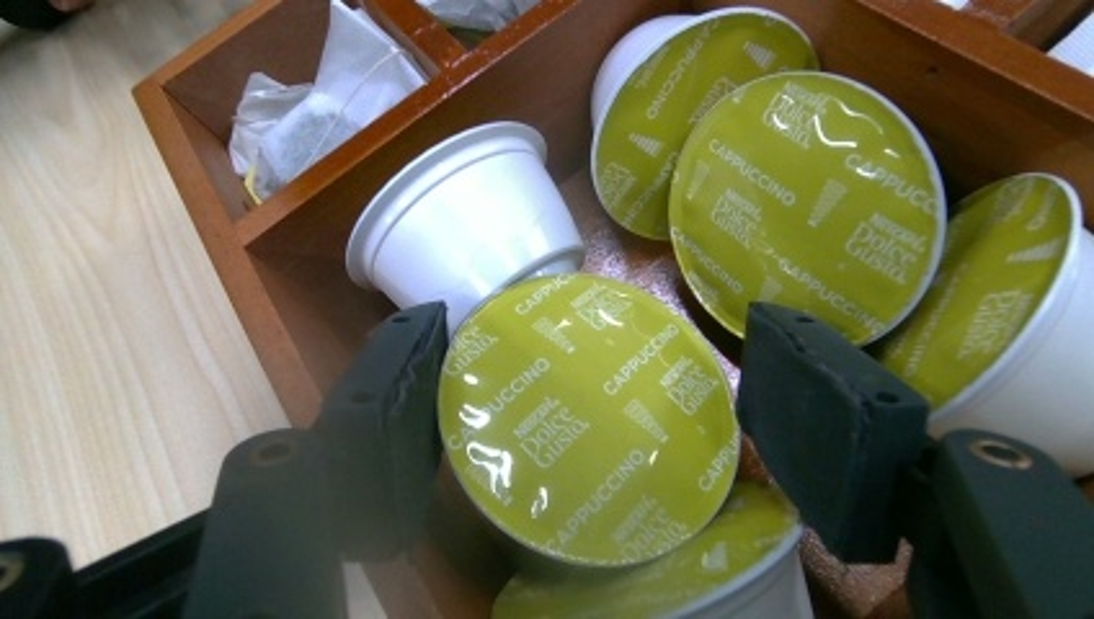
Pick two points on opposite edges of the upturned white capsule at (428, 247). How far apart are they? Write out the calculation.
Real size ≈ 4.7 cm
Edges: (360, 284), (554, 181)
Apparent size = √((554 − 360)² + (284 − 181)²) = 220 px
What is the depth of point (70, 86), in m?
0.238
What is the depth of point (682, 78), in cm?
11.3
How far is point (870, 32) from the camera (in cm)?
10.4
